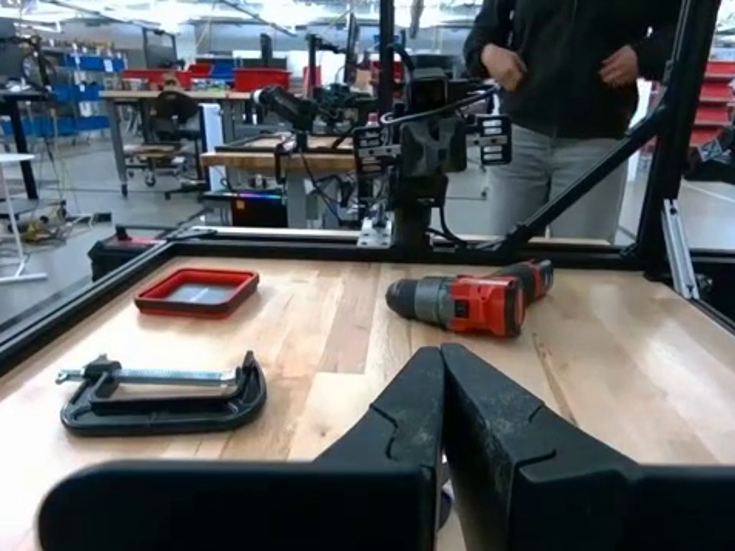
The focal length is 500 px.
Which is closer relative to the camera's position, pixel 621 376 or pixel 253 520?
pixel 253 520

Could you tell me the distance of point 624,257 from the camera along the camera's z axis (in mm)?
734

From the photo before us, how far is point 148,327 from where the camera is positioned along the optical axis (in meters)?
0.557

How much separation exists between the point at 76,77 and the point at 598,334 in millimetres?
5635

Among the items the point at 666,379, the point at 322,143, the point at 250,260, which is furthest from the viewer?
the point at 322,143

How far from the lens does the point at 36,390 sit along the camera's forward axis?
1.438 feet

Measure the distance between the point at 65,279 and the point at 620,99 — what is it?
10.312 ft

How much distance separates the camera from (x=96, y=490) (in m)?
0.035

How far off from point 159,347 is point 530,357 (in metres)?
0.373

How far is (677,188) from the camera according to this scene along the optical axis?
0.690 meters

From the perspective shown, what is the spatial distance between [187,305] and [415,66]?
1.303ft

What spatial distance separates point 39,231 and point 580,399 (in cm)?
432.3

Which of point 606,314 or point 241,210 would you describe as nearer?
point 606,314

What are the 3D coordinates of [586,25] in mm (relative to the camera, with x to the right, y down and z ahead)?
(471, -539, 1044)

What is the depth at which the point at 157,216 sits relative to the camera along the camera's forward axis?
448.3 centimetres

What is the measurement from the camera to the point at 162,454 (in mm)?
358

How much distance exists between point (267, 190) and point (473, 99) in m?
2.171

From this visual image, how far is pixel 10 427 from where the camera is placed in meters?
0.390

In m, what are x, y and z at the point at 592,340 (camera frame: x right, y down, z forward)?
(0.241, 0.070, 0.520)

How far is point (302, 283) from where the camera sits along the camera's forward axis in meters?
0.681

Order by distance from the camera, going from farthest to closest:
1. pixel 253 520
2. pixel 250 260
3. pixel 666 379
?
pixel 250 260 → pixel 666 379 → pixel 253 520

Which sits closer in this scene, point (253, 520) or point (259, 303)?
point (253, 520)

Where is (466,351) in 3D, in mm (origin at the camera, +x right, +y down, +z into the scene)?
(20, 15, 98)
